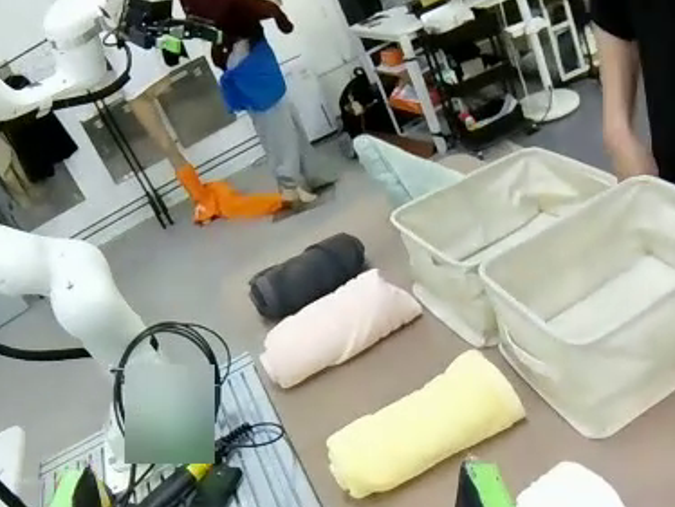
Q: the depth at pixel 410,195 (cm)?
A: 115
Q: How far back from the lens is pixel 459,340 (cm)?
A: 89
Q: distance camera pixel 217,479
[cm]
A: 101
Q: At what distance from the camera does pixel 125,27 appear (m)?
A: 1.06
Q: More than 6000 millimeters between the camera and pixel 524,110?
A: no
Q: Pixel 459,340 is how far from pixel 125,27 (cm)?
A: 77
